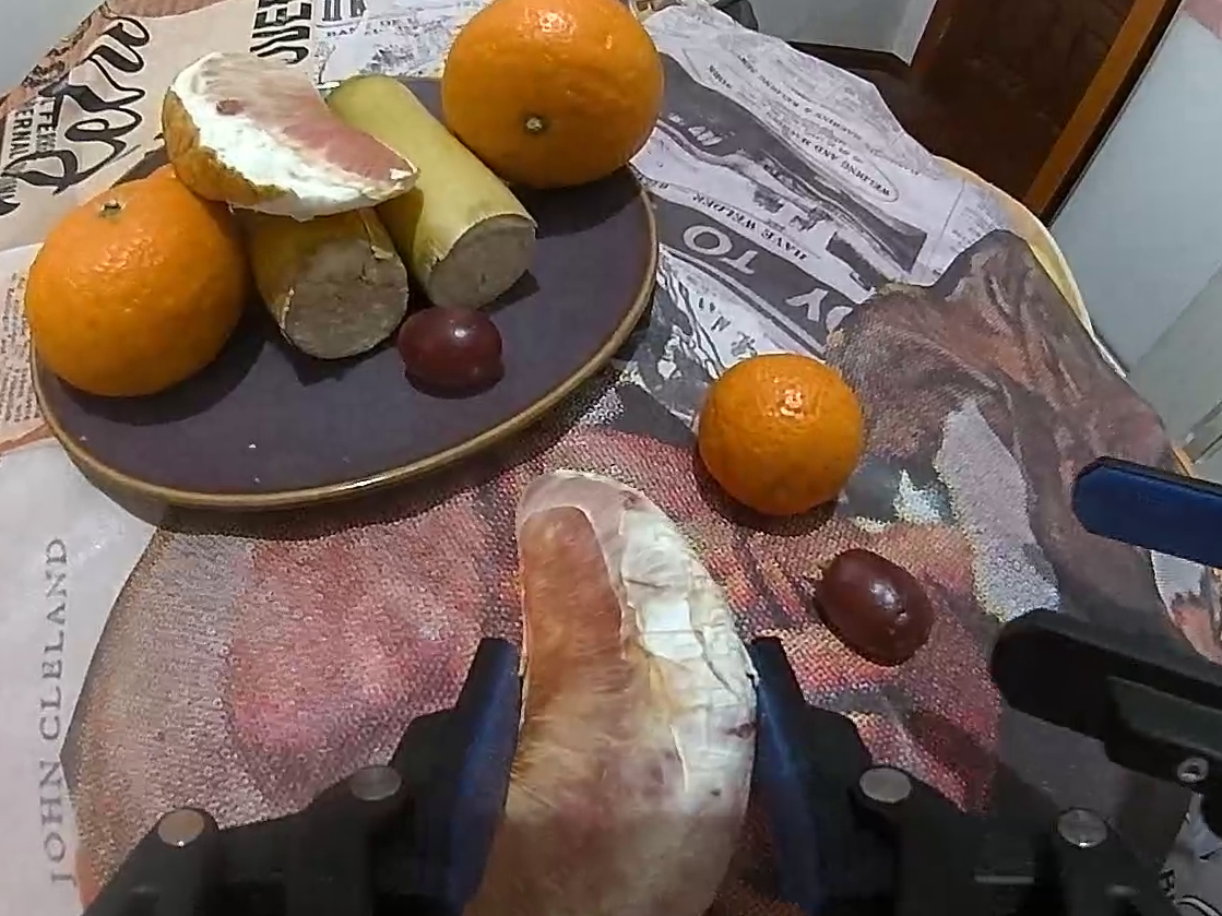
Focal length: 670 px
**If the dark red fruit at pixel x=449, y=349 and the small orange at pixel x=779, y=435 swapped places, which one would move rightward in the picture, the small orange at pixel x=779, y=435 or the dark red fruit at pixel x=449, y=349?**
The dark red fruit

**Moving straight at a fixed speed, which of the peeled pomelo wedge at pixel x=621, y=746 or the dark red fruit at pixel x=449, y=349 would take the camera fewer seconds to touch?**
The peeled pomelo wedge

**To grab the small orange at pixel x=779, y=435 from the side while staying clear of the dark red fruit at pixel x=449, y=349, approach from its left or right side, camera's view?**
Right

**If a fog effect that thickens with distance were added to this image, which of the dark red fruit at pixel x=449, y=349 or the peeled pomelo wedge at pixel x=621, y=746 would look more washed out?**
The dark red fruit

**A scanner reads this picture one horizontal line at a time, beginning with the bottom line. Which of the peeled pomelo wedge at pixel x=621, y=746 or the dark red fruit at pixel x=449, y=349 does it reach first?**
The peeled pomelo wedge

